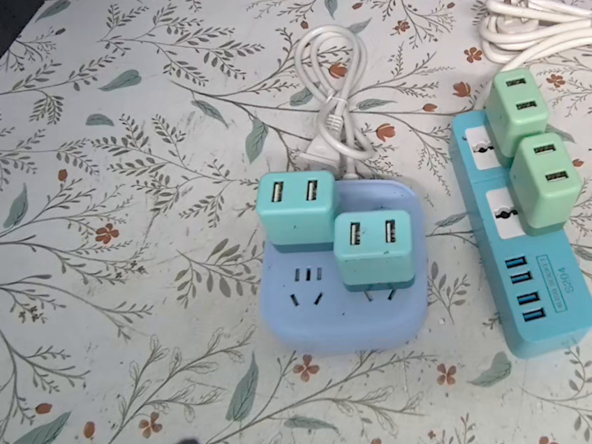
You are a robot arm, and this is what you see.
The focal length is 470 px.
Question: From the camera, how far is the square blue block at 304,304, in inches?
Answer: 11.1 inches.

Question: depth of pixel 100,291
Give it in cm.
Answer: 35.2 centimeters.

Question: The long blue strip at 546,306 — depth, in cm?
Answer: 24.3 centimeters.

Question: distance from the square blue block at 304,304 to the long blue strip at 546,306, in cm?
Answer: 13.9 centimeters.

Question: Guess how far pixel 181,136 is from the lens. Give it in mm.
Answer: 401 millimeters.

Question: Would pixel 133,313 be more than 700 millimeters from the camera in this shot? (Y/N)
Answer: N.

